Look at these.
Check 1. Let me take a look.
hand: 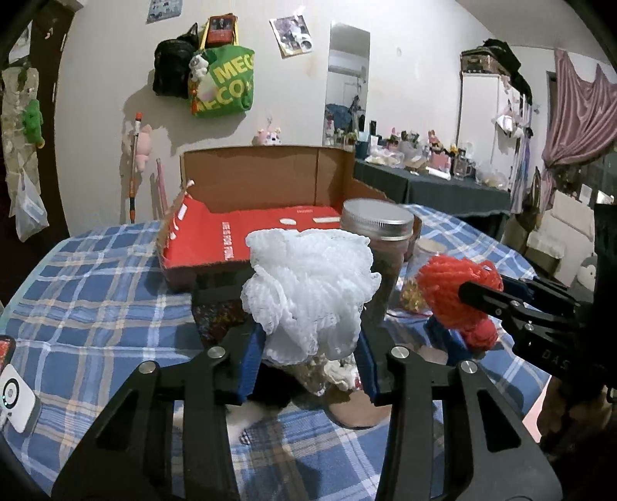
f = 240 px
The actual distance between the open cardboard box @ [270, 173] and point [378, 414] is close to 45 cm.
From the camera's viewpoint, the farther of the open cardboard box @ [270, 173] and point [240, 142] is point [240, 142].
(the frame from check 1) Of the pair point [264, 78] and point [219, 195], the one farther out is point [264, 78].
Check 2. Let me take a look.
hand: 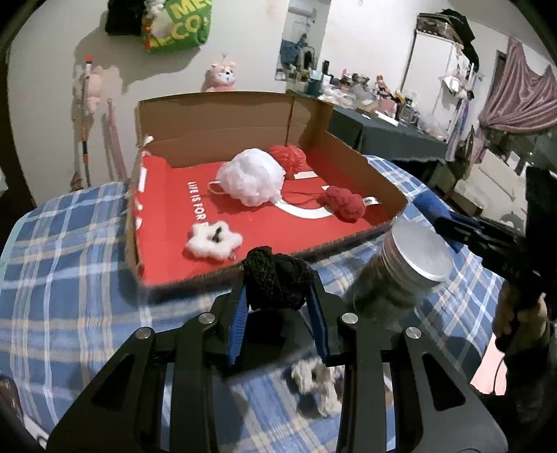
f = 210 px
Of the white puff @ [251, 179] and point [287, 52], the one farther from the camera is point [287, 52].
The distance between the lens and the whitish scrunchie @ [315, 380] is 14 cm.
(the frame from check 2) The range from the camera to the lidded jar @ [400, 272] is 11 cm.
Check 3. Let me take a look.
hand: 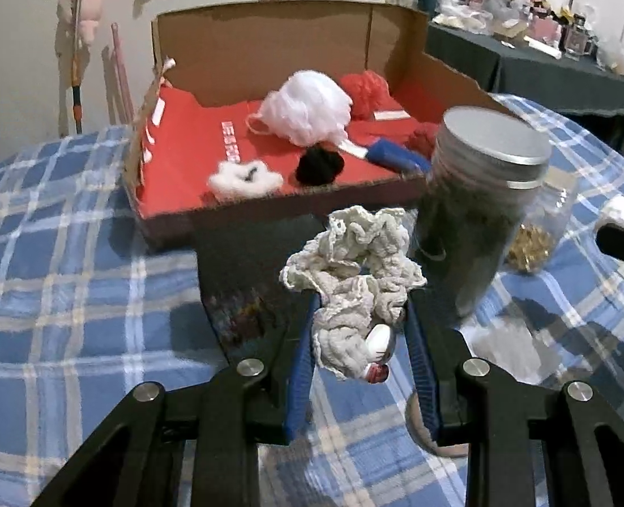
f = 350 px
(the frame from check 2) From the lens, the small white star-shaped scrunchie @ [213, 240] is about 24 cm away.
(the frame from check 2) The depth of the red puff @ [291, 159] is 35 cm.
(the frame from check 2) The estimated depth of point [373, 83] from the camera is 136 cm.
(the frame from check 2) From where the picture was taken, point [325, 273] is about 24 cm away.
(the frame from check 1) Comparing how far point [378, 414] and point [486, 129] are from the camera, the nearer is point [378, 414].
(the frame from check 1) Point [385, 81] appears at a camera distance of 127 cm.
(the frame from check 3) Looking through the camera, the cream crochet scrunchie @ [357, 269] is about 12 cm away.
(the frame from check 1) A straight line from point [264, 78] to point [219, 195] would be 101 cm long.
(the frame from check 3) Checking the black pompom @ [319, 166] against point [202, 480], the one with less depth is point [202, 480].
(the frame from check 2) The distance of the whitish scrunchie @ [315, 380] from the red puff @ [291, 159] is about 32 cm.
